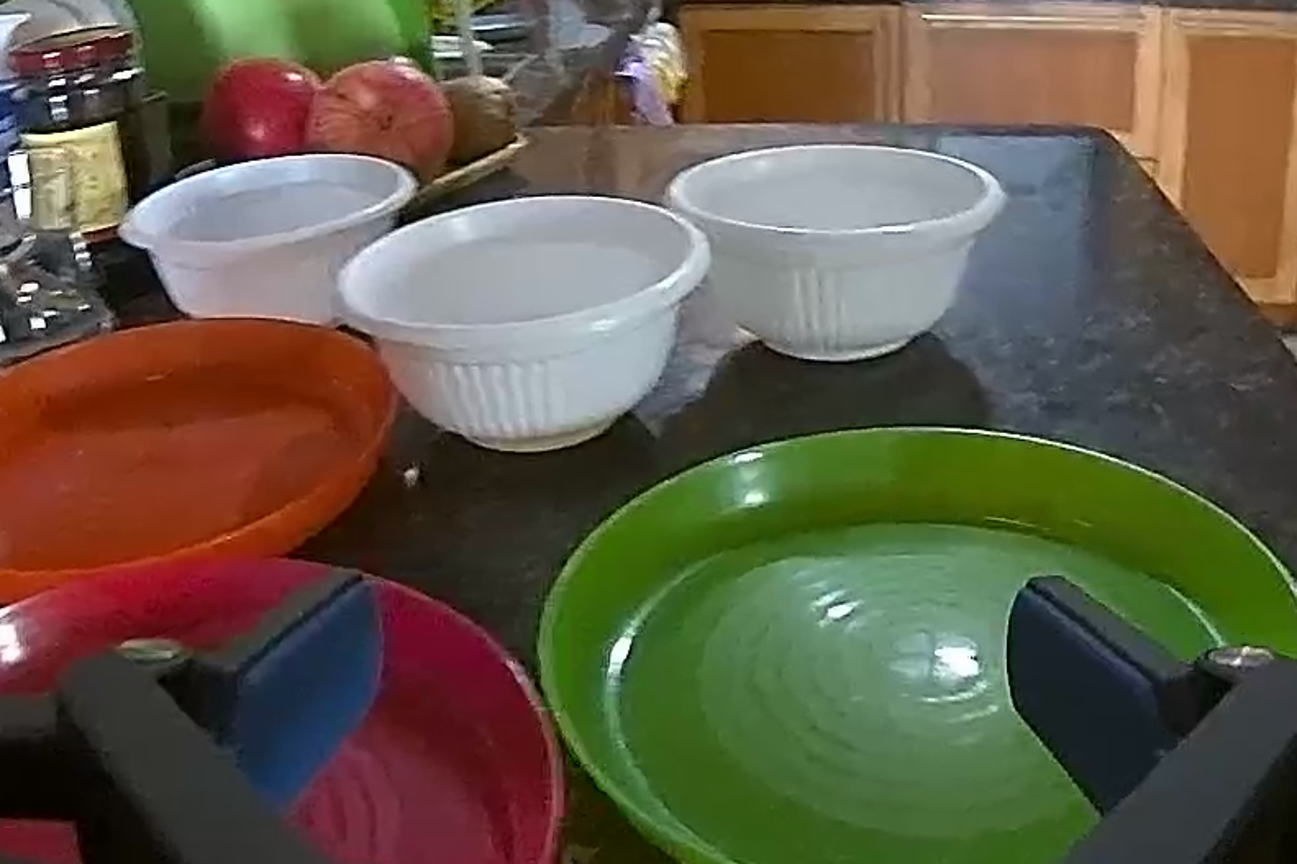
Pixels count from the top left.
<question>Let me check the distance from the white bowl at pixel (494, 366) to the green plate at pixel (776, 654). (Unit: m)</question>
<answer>~0.127 m</answer>
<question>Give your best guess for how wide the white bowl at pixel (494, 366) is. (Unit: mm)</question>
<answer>~101 mm</answer>
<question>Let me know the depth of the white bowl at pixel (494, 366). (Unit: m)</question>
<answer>~0.371 m</answer>
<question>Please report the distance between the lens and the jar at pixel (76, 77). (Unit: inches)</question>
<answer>~20.6 in</answer>
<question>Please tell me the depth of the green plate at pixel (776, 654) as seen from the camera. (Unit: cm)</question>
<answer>~30.5 cm</answer>
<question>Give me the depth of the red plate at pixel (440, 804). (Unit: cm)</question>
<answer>~25.2 cm</answer>
